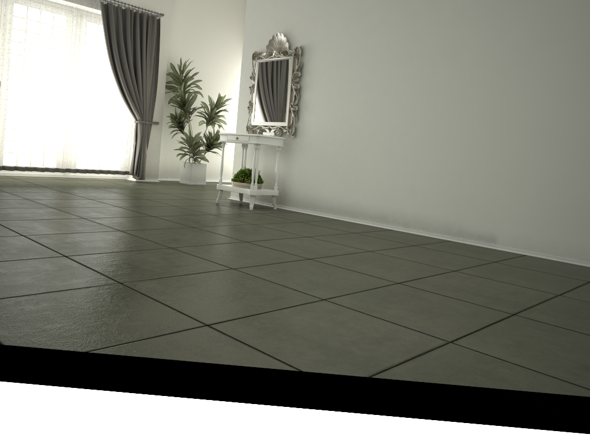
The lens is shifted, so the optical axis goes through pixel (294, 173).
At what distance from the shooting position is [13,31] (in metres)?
6.61

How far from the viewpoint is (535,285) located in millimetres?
2845

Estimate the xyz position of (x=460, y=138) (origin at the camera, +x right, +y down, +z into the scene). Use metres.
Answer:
(1.41, -0.30, 4.34)

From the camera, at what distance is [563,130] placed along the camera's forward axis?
378 cm

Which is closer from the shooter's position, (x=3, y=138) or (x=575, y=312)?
(x=575, y=312)

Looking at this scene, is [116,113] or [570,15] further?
[116,113]

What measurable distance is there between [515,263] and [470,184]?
0.95 metres

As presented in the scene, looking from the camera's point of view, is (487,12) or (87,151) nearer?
(487,12)

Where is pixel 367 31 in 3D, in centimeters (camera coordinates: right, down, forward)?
(72, -140, 506)

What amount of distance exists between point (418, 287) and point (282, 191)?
3370mm

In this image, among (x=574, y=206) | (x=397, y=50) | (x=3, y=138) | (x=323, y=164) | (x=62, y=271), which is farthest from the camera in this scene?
(x=3, y=138)

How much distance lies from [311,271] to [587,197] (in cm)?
225

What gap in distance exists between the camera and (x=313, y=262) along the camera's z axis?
9.69 feet

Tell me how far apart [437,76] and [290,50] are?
1.87 m

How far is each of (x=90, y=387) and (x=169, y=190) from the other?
18.2 ft

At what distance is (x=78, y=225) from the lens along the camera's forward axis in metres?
3.52

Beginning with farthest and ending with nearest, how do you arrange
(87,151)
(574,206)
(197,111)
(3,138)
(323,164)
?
1. (197,111)
2. (87,151)
3. (3,138)
4. (323,164)
5. (574,206)

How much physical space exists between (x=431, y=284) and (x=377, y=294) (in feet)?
1.44

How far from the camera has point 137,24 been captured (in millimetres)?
7636

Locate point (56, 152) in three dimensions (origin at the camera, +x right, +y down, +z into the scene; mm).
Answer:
(-3363, -293, 7180)

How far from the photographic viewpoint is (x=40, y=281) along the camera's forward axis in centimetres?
210

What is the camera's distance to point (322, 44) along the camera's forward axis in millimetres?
5465

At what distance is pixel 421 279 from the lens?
2.74m
